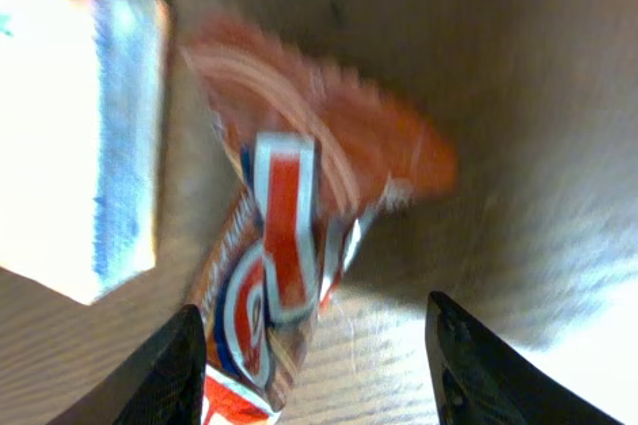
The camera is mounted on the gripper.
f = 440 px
Input: Are the gripper and the snack packet at pixel (x=340, y=155) aligned to within 3 cm?
Output: No
